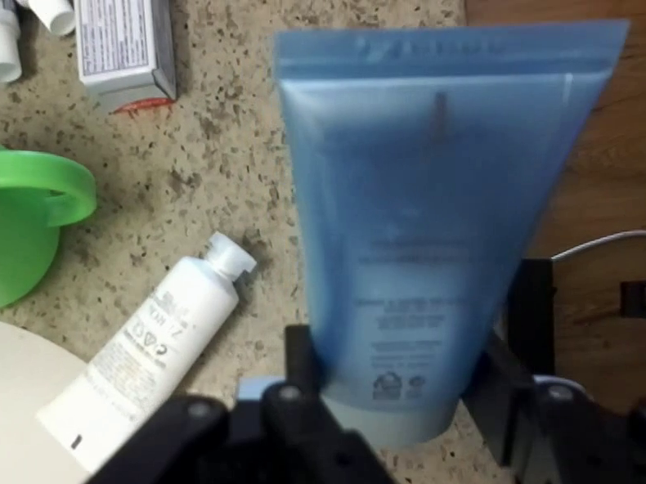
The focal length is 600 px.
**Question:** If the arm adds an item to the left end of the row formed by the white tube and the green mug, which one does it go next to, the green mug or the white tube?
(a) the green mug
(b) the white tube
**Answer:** a

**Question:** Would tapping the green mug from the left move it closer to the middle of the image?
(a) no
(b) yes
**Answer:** b

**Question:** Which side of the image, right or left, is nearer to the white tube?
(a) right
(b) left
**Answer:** b

